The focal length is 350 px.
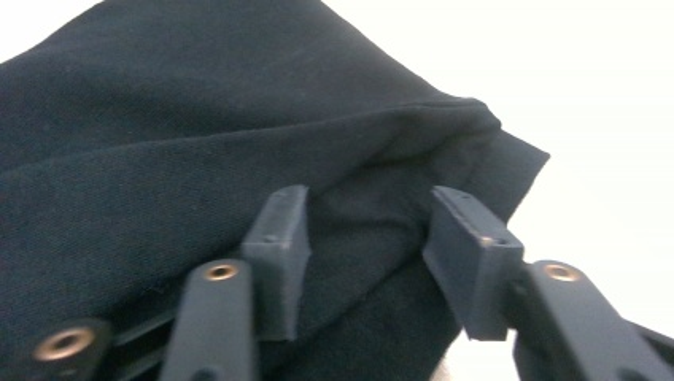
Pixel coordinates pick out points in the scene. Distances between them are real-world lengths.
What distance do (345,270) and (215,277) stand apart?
4.1 centimetres

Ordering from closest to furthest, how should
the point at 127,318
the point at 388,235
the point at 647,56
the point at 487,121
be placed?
1. the point at 127,318
2. the point at 388,235
3. the point at 487,121
4. the point at 647,56

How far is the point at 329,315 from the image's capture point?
91 millimetres

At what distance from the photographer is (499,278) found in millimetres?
72

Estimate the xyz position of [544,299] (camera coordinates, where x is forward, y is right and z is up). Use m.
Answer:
(0.060, 0.036, -0.019)

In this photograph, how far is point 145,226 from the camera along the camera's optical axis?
3.62 inches

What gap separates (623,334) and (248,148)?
0.098 meters

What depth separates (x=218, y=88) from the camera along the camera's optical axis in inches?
5.12

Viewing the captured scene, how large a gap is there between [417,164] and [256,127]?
62 mm

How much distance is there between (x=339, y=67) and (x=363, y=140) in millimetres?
52

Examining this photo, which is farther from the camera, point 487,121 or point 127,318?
point 487,121

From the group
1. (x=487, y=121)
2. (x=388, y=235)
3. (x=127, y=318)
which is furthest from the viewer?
(x=487, y=121)

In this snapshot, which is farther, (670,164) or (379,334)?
(670,164)

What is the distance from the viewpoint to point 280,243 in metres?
0.072

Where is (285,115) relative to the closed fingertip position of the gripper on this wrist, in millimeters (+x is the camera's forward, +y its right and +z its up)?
(15, -28, 34)

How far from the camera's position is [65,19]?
6.50 inches

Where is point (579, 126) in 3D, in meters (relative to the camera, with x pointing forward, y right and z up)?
(0.149, 0.106, 0.028)

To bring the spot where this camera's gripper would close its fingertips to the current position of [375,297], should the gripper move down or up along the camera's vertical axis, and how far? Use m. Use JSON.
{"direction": "down", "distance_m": 0.024}

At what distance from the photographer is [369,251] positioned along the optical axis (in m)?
0.106

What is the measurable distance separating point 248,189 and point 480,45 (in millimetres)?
134

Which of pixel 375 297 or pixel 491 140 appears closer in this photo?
pixel 375 297

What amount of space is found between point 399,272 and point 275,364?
4.3 centimetres

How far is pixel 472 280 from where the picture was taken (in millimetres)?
75

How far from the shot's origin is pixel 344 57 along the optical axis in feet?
0.521

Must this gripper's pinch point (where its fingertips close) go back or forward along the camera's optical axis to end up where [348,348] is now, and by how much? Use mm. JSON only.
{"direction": "back", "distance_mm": 23}

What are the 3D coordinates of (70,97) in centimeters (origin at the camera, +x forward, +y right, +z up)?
(11.6, -9.0, 3.1)

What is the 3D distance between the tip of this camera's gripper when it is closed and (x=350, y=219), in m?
0.005
